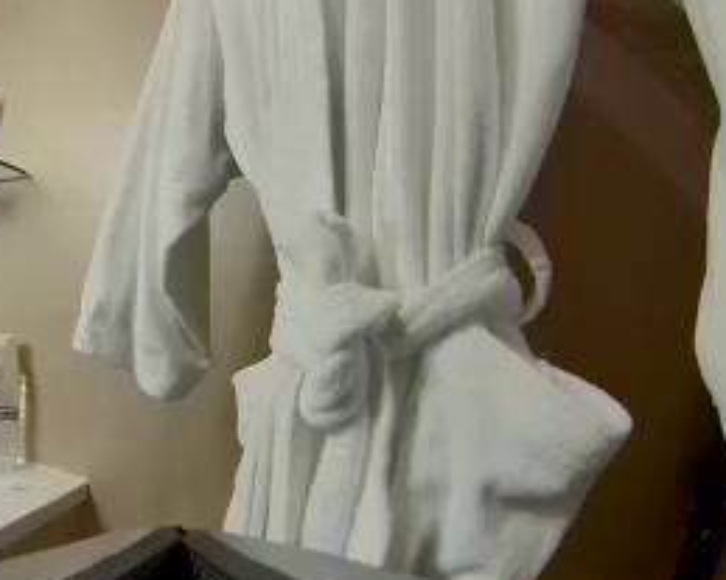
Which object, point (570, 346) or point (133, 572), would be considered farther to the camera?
point (570, 346)

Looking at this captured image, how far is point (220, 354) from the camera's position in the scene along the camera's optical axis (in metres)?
0.517

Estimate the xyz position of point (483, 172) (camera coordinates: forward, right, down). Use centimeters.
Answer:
(22.8, 6.3, -5.9)

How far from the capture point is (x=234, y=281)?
52.6cm

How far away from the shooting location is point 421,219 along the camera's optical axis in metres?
0.232

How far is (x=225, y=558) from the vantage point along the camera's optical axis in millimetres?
85

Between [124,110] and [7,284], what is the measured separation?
13.76 inches

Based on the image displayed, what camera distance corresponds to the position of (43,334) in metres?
0.510

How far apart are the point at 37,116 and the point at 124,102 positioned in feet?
0.593

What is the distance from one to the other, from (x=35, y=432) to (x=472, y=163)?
2.208 feet

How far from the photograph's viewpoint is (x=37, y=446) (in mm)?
492

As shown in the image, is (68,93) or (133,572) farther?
(68,93)

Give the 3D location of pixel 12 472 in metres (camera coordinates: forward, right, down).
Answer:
(0.435, -0.484, 0.275)

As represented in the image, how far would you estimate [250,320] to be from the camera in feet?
1.712

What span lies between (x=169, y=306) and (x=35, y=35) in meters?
0.693

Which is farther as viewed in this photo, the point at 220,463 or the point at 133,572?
the point at 220,463

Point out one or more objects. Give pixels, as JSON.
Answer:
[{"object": "white bathrobe", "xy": [466, 121]}]

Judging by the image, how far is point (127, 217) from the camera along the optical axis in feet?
1.121
